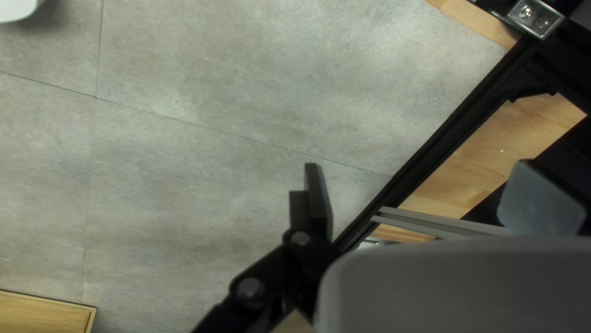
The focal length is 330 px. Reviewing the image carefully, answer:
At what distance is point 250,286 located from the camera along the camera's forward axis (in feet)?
0.32

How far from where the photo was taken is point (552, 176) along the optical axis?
0.13 meters

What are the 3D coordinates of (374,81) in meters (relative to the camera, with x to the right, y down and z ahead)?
(0.070, -0.076, 0.289)

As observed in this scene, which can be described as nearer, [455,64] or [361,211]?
[455,64]

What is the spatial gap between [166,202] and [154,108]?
123 mm

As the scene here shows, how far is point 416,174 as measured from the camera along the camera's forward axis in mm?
359

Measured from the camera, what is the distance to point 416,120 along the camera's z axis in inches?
12.81

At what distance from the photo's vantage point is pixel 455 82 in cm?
30.0

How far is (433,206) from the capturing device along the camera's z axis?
438 mm

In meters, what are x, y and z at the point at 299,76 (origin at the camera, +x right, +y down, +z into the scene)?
(0.005, -0.077, 0.276)

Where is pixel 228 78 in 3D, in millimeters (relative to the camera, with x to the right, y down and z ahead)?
(-52, -73, 270)

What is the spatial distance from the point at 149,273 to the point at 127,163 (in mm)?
210

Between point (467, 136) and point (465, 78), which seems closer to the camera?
point (465, 78)

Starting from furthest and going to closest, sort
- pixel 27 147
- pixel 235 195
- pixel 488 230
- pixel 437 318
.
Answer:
pixel 235 195 > pixel 27 147 > pixel 488 230 > pixel 437 318

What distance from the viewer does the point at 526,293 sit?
0.226 ft

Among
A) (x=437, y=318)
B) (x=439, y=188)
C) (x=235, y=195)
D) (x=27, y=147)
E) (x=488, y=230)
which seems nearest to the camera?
(x=437, y=318)

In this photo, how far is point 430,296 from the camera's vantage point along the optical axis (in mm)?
70

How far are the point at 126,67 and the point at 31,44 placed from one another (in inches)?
2.41

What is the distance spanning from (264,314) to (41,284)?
497mm

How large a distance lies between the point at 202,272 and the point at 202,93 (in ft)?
0.97

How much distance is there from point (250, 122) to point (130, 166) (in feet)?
0.42

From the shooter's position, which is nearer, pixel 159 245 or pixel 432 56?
pixel 432 56

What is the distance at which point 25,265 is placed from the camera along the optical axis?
0.42 meters
